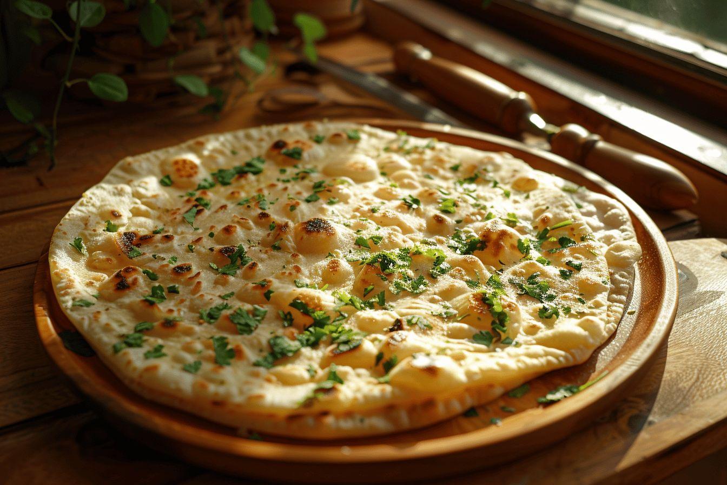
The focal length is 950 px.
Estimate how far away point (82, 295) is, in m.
0.423
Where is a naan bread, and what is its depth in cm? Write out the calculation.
Location: (337, 275)
Edge pixels: (54, 275), (629, 279)
Size in the image = sqrt((629 - 54)**2 + (279 - 275)**2) = 575 px
Physical size ~ 27.0 cm
Depth = focal length * physical size / size in the image = 950 * 27.0 / 575 = 44.6 cm
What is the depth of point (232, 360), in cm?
39.7
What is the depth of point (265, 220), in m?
0.475
